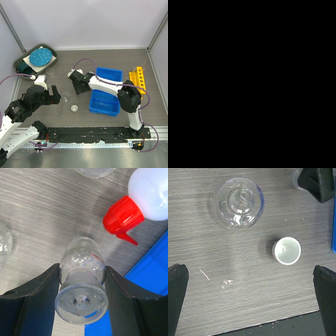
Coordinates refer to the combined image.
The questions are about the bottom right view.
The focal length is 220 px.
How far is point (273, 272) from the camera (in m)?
0.39
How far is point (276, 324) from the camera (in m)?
0.39
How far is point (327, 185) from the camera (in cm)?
26.6
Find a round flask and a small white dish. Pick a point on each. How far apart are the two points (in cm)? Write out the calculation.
Round flask: at (238, 203), depth ~ 30.9 cm
Small white dish: at (287, 250), depth ~ 36.6 cm
Gap across the image ~ 10.3 cm
Depth gap = 36.6 - 30.9 = 5.7 cm
Distance = sqrt(gap across the image**2 + depth gap**2) = sqrt(10.3**2 + 5.7**2) = 11.8 cm
